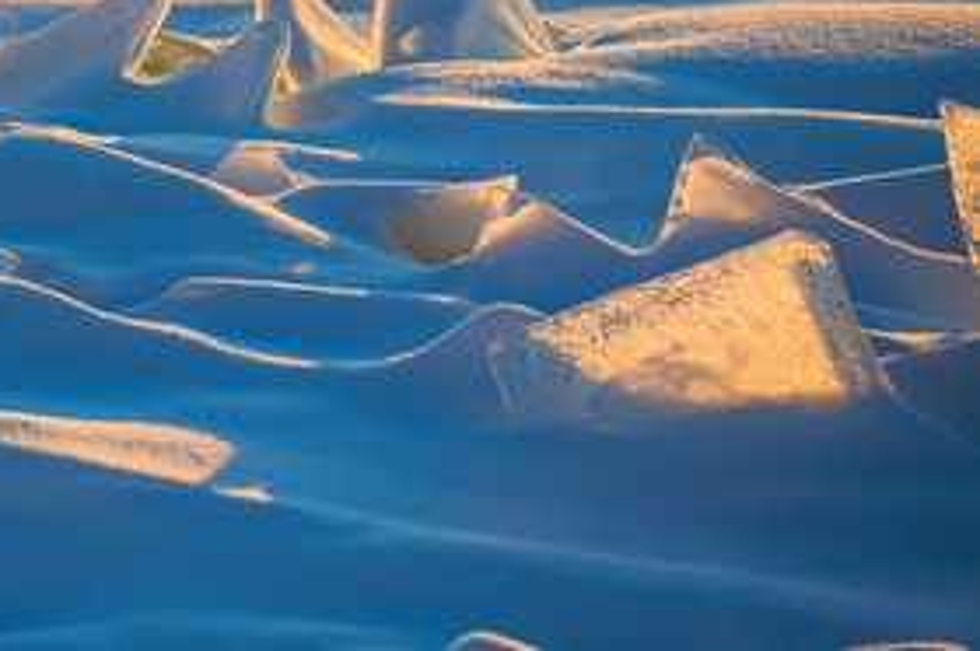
Depth to the ice shard at column 698, row 341, please.
Its depth is about 4.38 m.
